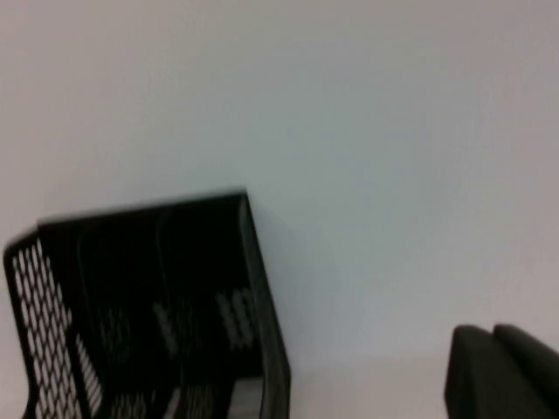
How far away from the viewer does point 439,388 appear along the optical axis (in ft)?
1.997

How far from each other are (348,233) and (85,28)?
36.9 cm

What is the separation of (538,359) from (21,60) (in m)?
0.626

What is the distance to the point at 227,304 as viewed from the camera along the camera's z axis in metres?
0.654

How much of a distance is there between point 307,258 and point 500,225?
0.224m

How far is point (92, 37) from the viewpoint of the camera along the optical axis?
22.65 inches

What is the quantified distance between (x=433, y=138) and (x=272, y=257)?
0.763ft

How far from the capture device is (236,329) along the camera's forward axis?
0.664 metres

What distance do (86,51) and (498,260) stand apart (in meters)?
0.520

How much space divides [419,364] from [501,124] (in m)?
0.301

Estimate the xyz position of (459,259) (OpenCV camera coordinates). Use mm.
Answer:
(214, 45, 627)

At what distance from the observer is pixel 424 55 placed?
559 millimetres

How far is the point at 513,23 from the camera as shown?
543 millimetres

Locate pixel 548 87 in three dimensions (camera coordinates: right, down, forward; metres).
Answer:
(0.282, -0.139, 0.556)

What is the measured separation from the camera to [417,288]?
2.115ft

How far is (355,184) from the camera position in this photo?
1.997ft

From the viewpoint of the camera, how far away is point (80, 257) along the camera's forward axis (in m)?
0.591

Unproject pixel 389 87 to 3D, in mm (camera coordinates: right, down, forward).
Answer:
(120, -144, 572)
